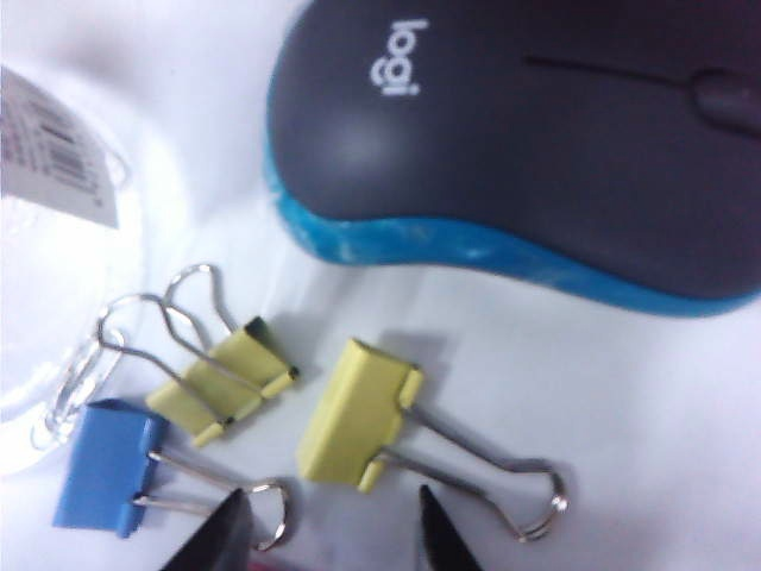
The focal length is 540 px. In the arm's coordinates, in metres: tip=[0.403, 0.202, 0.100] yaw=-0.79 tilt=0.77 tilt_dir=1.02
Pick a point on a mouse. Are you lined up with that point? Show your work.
Mouse: at (561, 145)
Spot straight below the gripper: (352, 485)
Error right in the picture ≈ 0.038 m
Error up in the picture ≈ 0.051 m
Picture right, in the arm's axes = (cos(yaw), sin(yaw)) = (cos(-0.79), sin(-0.79)) = (0.704, -0.710)
Picture up, in the arm's axes = (-sin(yaw), cos(yaw)) = (0.710, 0.704)
Move = error right × picture right + error up × picture up = 0.038 × (0.704, -0.710) + 0.051 × (0.710, 0.704) = (0.063, 0.009) m
Target = tip + move = (0.403, 0.202) + (0.063, 0.009) = (0.466, 0.211) m
Length of the move = √(0.063² + 0.009²) = 0.064 m
Lined up (within 0.02 m)? 0.064 ≥ 0.02, so no
